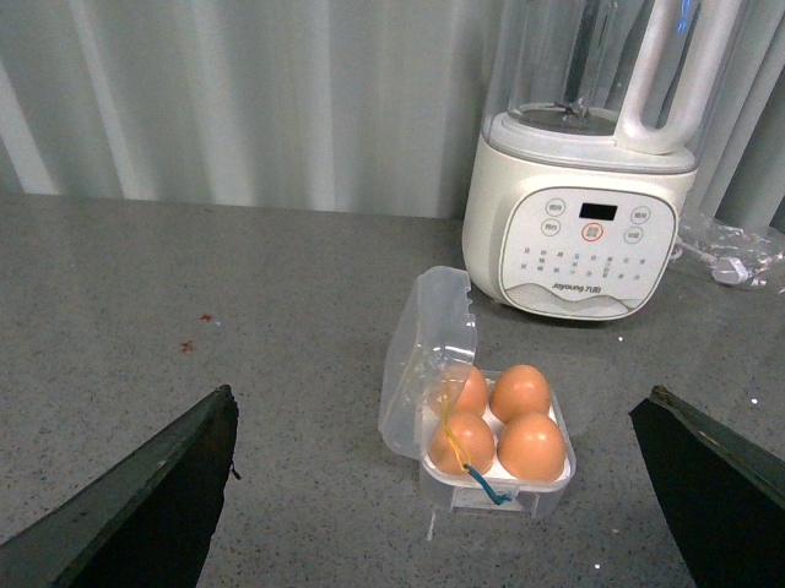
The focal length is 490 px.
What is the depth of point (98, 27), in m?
0.622
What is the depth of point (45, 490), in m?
0.318
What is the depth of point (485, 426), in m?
0.309
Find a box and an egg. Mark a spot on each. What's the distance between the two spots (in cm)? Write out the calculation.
Box: at (407, 419), depth ≈ 28.4 cm
Egg: at (532, 450), depth ≈ 30.2 cm
Offset in the image plane ≈ 8.1 cm
Depth offset = 30.2 - 28.4 = 1.8 cm
Distance = √(offset in the image plane² + depth offset²) = √(8.1² + 1.8²) = 8.3 cm
